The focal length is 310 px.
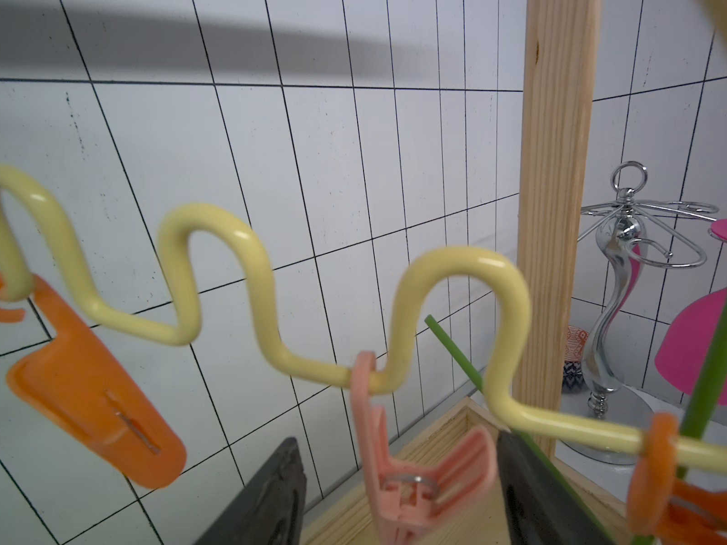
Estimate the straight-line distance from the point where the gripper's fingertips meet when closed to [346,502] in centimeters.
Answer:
29.5

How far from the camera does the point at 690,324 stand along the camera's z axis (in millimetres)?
294

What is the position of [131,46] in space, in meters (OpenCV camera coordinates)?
(-0.162, -0.150, 0.235)

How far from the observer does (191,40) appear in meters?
0.251

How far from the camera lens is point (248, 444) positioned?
0.344m

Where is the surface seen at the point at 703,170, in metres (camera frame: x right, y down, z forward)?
(0.462, -0.130, 0.371)

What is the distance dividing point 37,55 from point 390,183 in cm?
29.1

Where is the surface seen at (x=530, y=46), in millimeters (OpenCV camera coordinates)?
(122, -154, 212)

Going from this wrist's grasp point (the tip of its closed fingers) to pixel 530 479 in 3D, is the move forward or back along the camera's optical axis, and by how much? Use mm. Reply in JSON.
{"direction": "back", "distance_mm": 25}

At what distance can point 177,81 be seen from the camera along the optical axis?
253 mm

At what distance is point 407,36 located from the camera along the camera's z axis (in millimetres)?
348

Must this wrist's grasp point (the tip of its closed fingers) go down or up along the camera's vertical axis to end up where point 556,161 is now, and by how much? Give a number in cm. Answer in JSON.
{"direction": "up", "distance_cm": 13.0}

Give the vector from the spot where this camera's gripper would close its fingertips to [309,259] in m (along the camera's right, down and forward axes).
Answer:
(-0.067, -0.064, 0.248)

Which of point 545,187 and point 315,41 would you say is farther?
point 315,41

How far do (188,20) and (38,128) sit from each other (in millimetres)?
123

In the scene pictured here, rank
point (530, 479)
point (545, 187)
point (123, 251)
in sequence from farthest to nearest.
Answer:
point (123, 251)
point (545, 187)
point (530, 479)

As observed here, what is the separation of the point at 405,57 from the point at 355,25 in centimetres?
6.9

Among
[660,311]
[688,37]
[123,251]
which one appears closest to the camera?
[123,251]

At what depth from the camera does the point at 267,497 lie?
0.075 m

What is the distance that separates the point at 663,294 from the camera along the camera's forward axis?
1.443ft

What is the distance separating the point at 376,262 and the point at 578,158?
240 mm

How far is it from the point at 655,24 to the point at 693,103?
112 millimetres

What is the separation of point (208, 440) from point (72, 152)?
255 millimetres

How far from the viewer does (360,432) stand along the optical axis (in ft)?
0.249

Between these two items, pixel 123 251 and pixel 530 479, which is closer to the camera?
pixel 530 479

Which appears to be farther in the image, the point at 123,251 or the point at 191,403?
the point at 191,403

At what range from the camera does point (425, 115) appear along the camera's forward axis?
0.387 m
